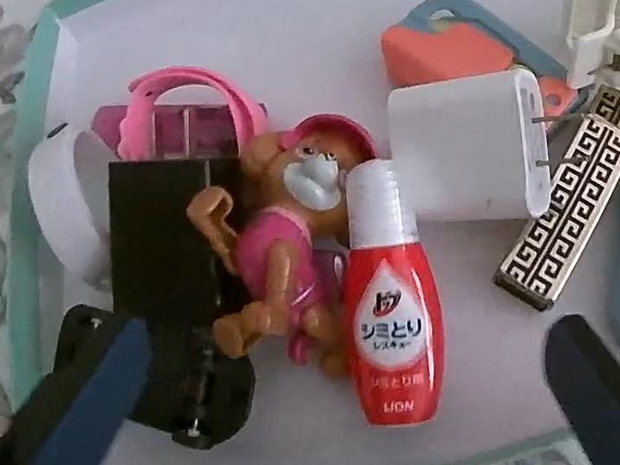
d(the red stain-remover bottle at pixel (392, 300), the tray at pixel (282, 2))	149 mm
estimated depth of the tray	229 mm
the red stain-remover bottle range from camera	136 mm
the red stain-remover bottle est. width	25 mm
